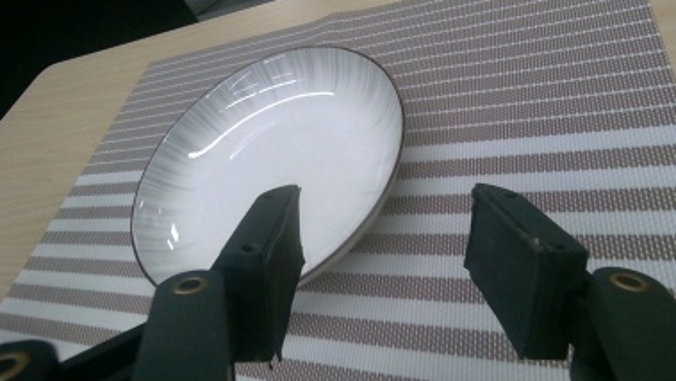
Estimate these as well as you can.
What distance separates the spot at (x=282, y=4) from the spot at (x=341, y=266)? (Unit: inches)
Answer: Straight line: 11.8 inches.
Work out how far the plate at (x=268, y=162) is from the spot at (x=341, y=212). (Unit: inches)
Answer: 3.0 inches
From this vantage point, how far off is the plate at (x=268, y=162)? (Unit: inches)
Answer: 10.7 inches or so.
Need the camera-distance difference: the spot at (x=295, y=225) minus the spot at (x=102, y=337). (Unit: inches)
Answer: Something like -6.2 inches.
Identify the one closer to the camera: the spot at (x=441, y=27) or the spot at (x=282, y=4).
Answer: The spot at (x=441, y=27), I think.
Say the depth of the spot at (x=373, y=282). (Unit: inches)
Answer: The depth is 7.8 inches.
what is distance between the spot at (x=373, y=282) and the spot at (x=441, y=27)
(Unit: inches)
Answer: Best guess: 7.6 inches.
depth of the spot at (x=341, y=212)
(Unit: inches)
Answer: Roughly 8.9 inches.
